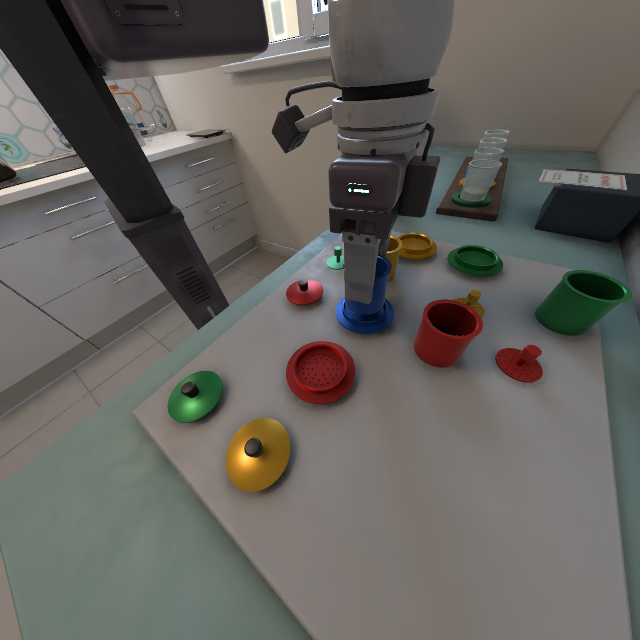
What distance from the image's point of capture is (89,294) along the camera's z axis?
122.6 centimetres

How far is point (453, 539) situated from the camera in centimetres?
16.1

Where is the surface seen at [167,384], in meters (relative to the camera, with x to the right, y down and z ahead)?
(-0.181, 0.076, 0.266)

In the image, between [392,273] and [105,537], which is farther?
[392,273]

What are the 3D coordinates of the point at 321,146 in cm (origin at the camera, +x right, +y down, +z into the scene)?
(0.8, -93.0, 120.2)

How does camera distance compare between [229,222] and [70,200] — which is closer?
[70,200]

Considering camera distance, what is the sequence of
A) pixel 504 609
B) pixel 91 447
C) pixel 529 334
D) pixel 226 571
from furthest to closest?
pixel 529 334
pixel 91 447
pixel 226 571
pixel 504 609

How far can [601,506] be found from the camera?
16.5cm

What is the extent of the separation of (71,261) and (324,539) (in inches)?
64.40

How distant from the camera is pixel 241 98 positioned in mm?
1286

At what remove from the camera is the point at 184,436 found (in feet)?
0.736

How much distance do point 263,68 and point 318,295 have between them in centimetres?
147.5

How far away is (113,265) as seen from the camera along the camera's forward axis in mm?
1263

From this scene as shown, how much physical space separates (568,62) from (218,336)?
1.202 m

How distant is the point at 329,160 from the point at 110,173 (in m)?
1.142

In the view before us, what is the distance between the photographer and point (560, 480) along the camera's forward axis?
0.177m

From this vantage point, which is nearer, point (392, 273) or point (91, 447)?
point (91, 447)

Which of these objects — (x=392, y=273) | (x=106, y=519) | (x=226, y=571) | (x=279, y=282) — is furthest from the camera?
(x=279, y=282)

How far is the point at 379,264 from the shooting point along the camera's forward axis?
0.885ft

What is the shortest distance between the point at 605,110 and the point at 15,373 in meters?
2.551

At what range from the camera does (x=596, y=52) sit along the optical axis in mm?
616

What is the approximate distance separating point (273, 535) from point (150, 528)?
0.109 metres

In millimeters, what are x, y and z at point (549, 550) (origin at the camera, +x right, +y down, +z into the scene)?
(157, 157, 153)
